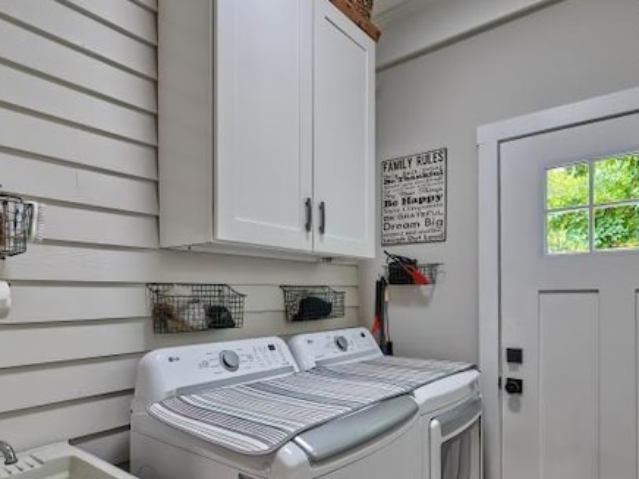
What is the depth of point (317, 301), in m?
2.19
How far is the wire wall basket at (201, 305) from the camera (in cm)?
170.6
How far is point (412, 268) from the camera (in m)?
2.35
